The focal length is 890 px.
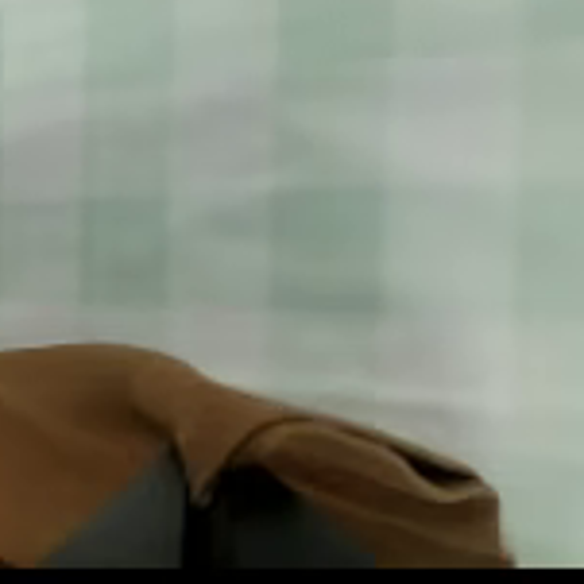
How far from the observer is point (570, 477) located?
0.874 ft

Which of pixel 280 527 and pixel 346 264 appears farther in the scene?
pixel 346 264

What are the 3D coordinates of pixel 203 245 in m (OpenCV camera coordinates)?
(-0.031, -0.016, 0.313)

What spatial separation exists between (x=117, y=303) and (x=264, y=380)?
6.6 centimetres

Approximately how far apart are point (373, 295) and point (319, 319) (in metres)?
0.020

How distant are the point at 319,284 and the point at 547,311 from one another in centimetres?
7.1

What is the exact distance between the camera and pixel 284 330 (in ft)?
0.987

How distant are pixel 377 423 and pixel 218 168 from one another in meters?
0.103

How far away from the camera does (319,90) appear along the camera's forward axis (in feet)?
0.967

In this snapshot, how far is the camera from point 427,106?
281 mm

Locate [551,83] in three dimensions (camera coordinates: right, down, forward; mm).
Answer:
(74, -61, 267)

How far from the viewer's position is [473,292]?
10.88 inches

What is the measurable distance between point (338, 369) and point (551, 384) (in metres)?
0.065

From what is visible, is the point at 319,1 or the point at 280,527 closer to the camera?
the point at 280,527

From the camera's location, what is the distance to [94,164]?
33.0 centimetres

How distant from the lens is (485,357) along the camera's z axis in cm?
27.5

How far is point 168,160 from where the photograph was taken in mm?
318

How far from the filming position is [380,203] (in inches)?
11.30

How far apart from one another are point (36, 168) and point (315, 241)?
12.1cm

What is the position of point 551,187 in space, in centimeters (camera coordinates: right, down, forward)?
(7.5, -3.0, 26.8)
